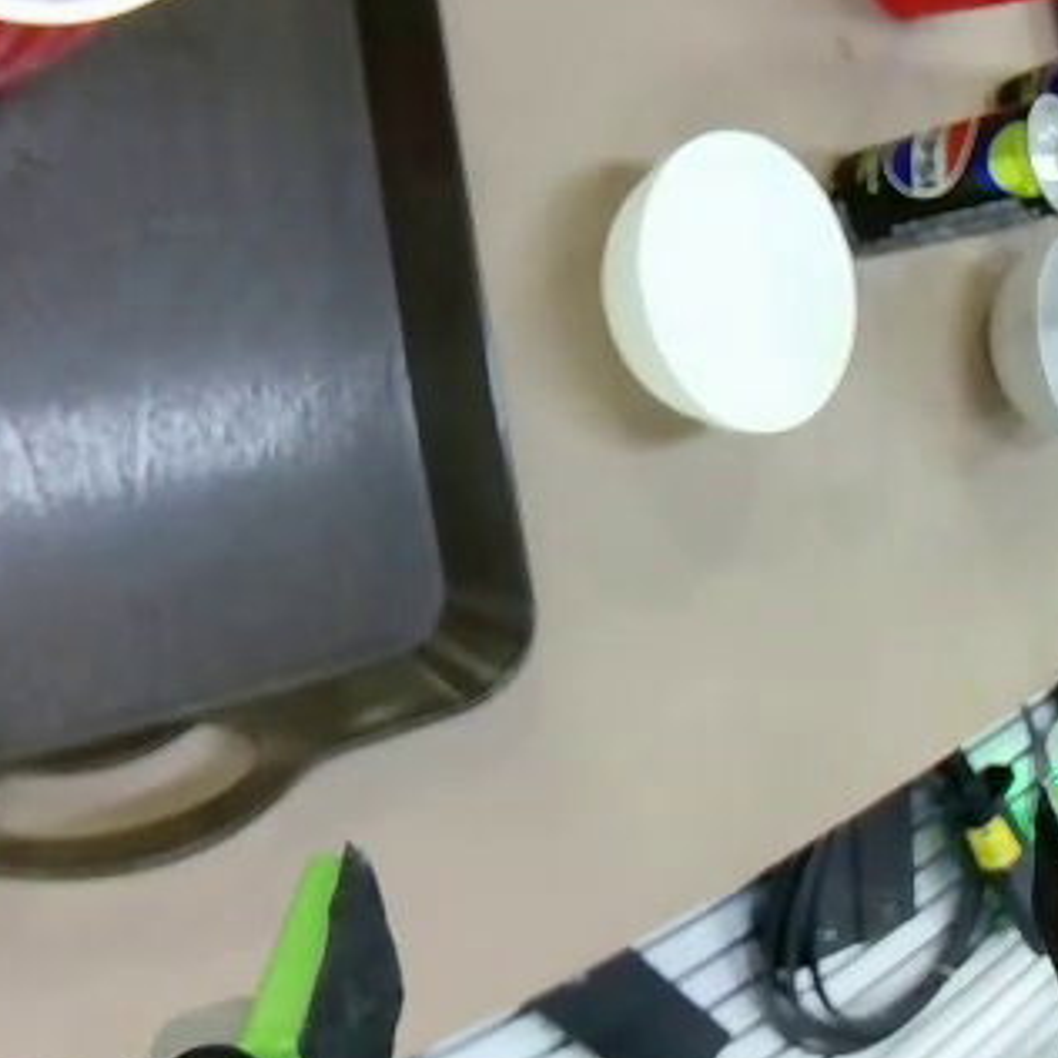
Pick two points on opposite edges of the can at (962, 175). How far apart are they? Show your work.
Real size ≈ 4.9 cm
Edge pixels: (953, 124), (972, 233)
Size in the image = sqrt((972 - 953)^2 + (233 - 124)^2) = 111 px
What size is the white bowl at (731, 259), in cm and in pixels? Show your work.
Real size ≈ 11.0 cm
Edge pixels: (729, 132), (729, 426)
Size in the image = 426 - 132 = 294 px
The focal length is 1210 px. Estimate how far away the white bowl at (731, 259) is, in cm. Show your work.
Depth = focal length * real size / size in the image = 1210 * 11.0 / 294 = 45.3 cm
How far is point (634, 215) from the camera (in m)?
0.421
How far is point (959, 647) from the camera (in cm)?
59.2
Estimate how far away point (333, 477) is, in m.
0.377
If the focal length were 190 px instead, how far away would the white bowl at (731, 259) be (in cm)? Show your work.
Depth = focal length * real size / size in the image = 190 * 11.0 / 294 = 7.1 cm
